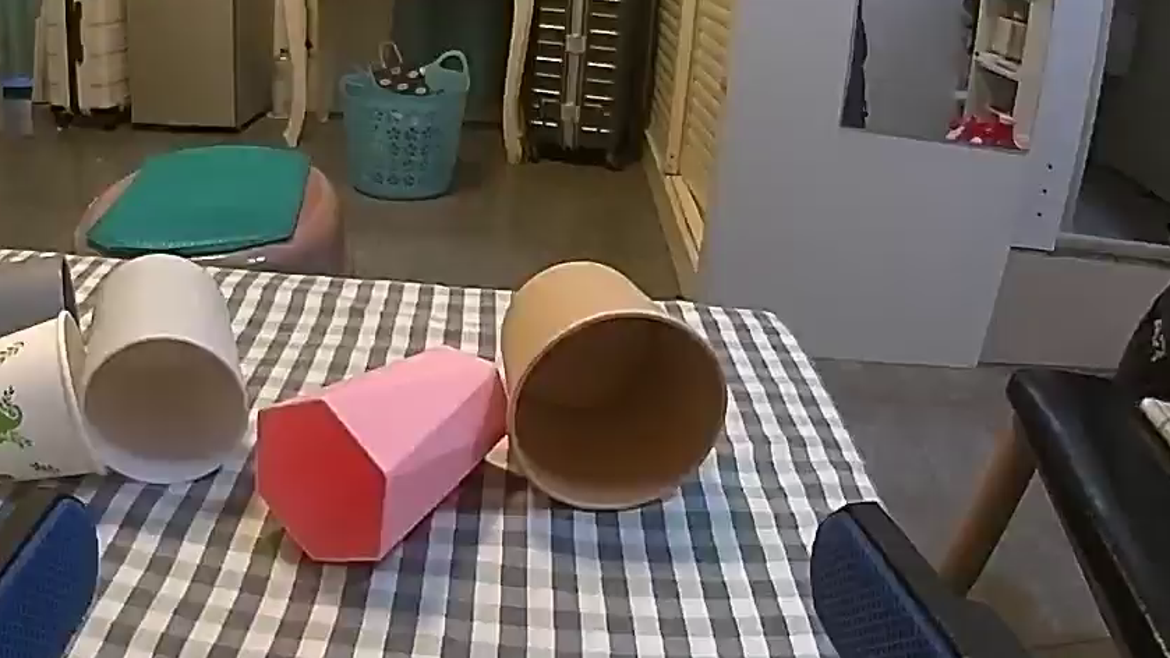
If a plate must go to the right of both the brown paper cup at x=607, y=382 and the plain white cup at x=168, y=375 in the image, which one must it go beside, the brown paper cup at x=607, y=382 or the plain white cup at x=168, y=375? Answer: the brown paper cup
Suppose the pink faceted cup at x=384, y=452 is pushed on its left side, camera view. Does it slide toward the plain white cup at x=168, y=375? Answer: no
Reading the scene left to right like a line of text, which comes first, the brown paper cup at x=607, y=382 or the pink faceted cup at x=384, y=452? Answer: the pink faceted cup
